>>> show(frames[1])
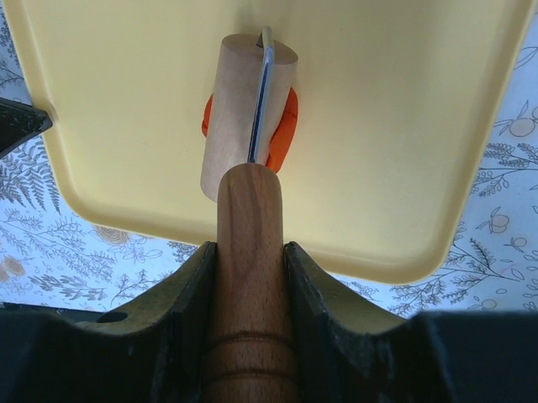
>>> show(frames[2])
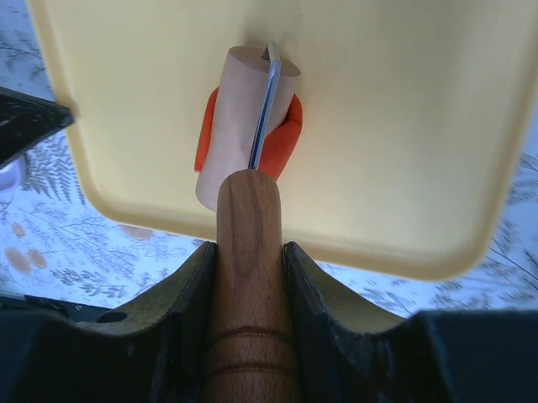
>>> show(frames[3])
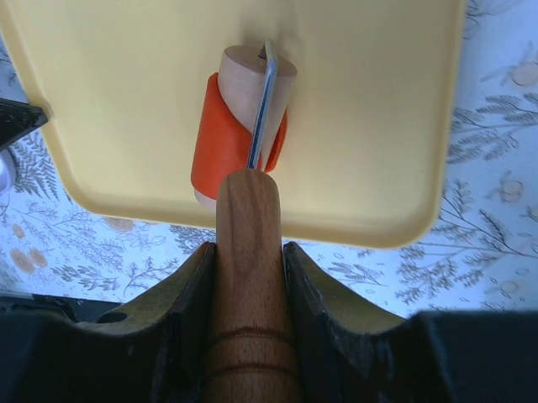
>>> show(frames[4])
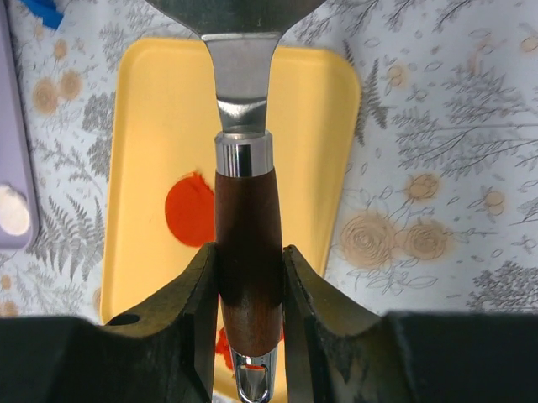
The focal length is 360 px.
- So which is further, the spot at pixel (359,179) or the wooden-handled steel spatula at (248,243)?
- The spot at pixel (359,179).
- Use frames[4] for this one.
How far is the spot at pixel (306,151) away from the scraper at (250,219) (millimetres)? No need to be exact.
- 176 millimetres.
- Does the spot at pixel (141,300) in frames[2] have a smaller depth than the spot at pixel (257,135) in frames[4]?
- Yes.
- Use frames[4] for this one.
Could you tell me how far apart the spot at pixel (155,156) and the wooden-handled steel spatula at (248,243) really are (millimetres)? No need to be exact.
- 244 millimetres.
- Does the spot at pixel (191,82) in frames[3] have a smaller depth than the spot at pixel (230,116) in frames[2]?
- No.
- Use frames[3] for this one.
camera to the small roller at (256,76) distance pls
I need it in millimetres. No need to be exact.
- 178 millimetres.
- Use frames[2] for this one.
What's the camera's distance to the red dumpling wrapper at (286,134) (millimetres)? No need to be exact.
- 207 millimetres.
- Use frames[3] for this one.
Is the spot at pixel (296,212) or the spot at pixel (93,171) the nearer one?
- The spot at pixel (296,212).
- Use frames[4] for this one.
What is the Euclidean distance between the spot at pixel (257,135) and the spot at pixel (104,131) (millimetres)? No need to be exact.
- 300 millimetres.
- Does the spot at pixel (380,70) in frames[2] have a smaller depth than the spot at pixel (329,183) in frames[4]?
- Yes.
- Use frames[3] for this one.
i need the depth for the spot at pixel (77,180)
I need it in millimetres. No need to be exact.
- 330 millimetres.
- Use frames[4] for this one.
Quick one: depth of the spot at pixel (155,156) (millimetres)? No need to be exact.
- 340 millimetres.
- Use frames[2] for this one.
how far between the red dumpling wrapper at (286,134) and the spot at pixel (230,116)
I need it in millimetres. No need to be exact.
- 35 millimetres.
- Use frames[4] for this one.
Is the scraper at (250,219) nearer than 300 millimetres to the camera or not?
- Yes.
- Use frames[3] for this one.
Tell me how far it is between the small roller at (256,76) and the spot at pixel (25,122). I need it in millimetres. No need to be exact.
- 213 millimetres.
